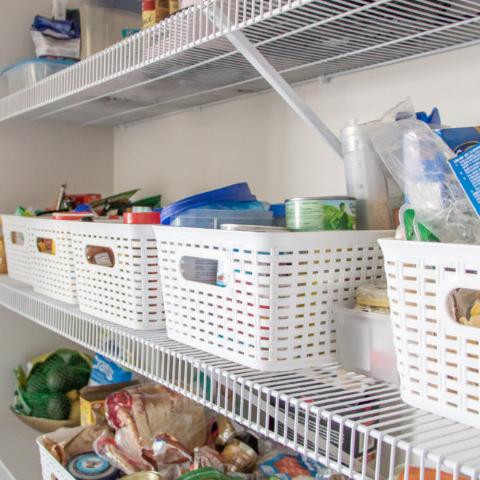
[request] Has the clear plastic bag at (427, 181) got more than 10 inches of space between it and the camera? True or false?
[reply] True.
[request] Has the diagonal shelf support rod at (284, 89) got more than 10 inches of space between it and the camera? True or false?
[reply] True.
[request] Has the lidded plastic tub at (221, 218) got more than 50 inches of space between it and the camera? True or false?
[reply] False.
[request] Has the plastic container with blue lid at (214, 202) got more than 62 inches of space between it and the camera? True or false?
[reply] False.
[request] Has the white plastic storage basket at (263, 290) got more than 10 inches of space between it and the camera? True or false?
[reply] True.
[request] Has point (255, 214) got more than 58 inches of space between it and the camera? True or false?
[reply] False.
